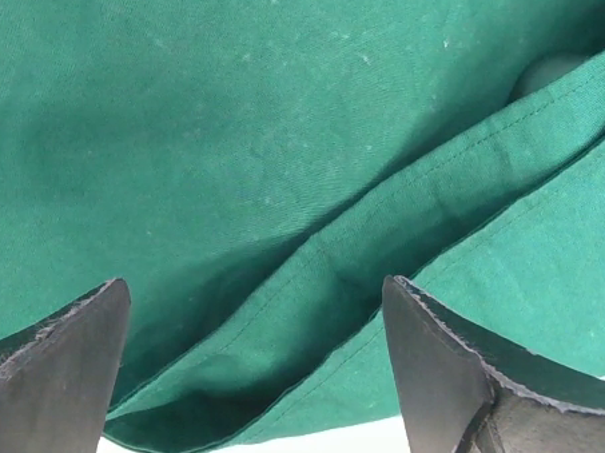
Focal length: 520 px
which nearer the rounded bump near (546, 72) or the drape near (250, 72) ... drape
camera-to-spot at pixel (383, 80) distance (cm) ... 20.8
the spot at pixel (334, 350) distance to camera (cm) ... 20.2
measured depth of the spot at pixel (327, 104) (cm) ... 20.4
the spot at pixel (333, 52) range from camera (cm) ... 19.5
